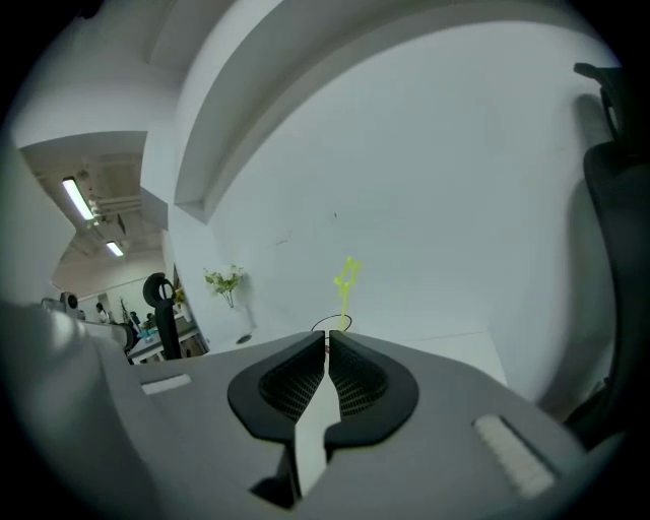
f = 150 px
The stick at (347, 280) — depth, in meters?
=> 0.304 m
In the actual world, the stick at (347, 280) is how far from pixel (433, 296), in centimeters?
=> 15.9 cm
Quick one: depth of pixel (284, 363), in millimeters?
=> 60 mm
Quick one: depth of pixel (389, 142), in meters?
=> 0.206 m
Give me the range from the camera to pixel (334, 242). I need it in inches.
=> 12.0 in
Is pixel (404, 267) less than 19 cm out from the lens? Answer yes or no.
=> no
